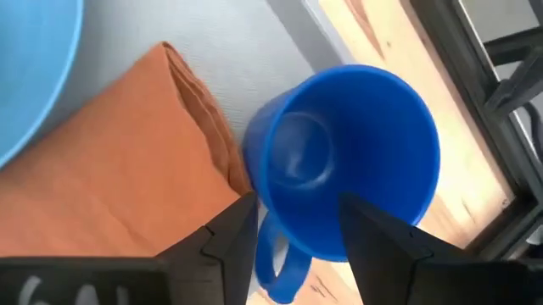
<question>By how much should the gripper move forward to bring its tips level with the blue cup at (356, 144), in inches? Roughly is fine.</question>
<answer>3 in.</answer>
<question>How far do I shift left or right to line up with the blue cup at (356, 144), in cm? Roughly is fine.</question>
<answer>Right by 4 cm.</answer>
